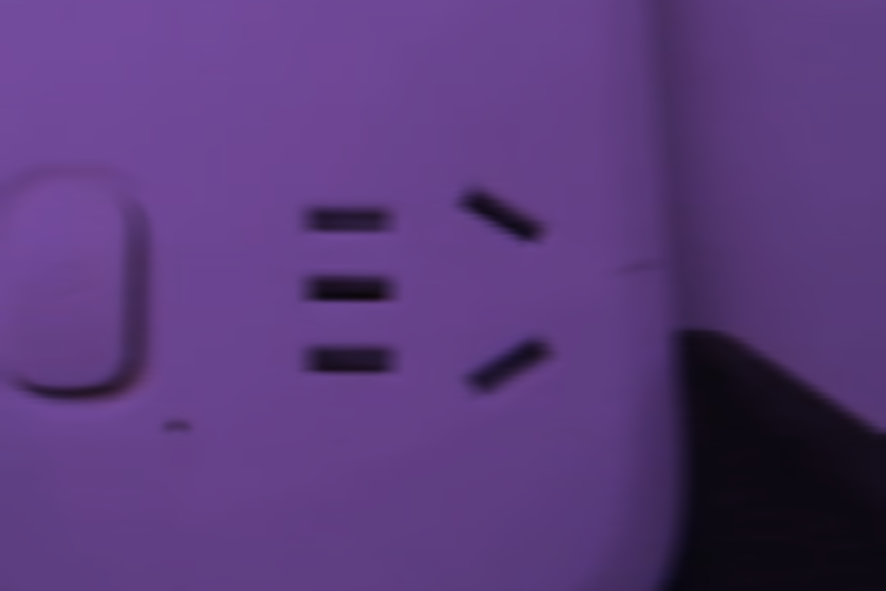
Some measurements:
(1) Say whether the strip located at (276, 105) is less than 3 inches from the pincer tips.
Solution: yep
